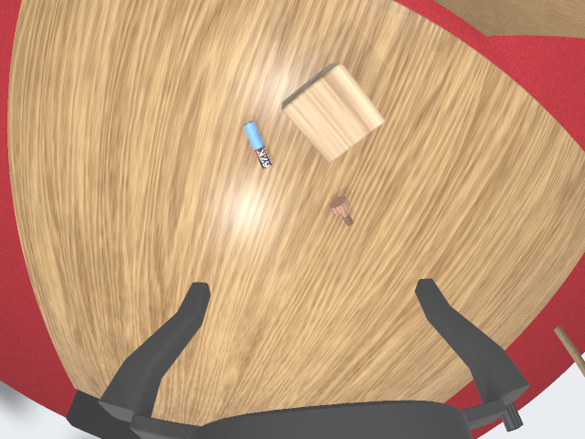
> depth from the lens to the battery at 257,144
About 25.1 cm
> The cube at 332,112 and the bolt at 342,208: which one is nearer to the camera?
The cube
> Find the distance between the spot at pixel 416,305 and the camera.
About 37.2 cm
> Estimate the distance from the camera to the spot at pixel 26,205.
About 28.1 cm
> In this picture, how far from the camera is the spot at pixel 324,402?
About 50.9 cm
